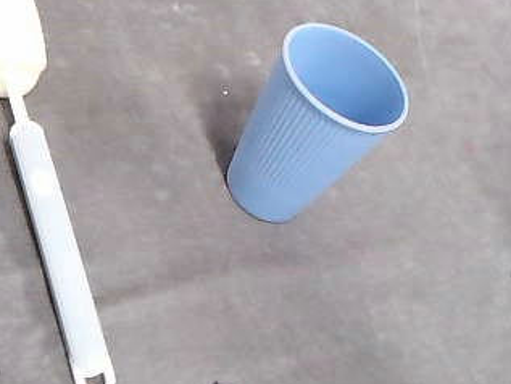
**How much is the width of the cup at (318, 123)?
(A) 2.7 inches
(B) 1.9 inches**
(A) 2.7 inches

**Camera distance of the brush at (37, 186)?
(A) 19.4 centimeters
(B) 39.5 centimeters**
(B) 39.5 centimeters

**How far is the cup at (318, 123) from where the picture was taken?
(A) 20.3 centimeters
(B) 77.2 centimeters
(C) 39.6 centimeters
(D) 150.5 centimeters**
(C) 39.6 centimeters

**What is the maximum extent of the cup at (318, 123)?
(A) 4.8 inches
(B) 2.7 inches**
(A) 4.8 inches

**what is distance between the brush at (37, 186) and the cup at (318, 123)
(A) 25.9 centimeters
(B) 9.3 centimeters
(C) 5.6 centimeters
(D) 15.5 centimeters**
(D) 15.5 centimeters

